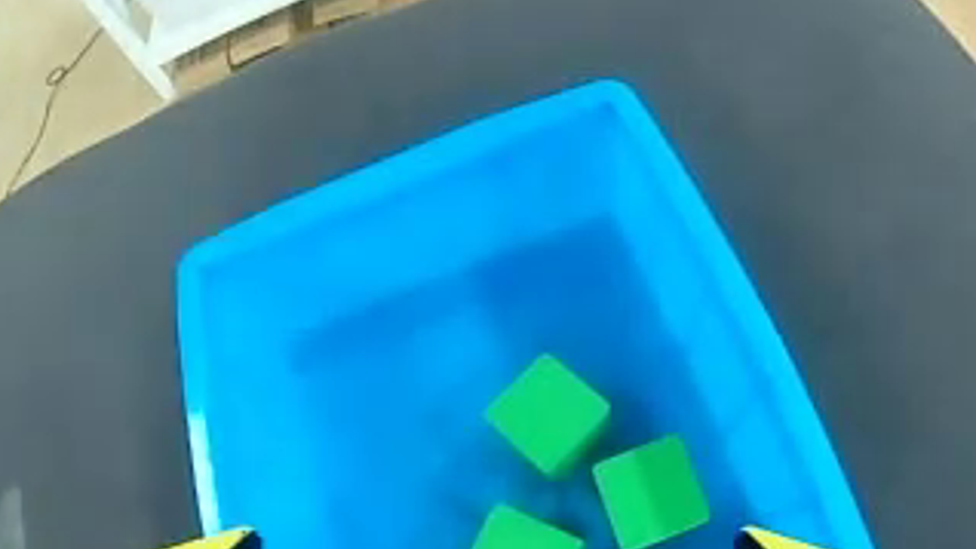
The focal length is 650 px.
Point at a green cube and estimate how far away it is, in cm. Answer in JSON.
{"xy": [655, 501], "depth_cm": 18.7}
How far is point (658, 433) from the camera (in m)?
0.227
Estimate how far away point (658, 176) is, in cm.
19.4
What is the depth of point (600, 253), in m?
0.258
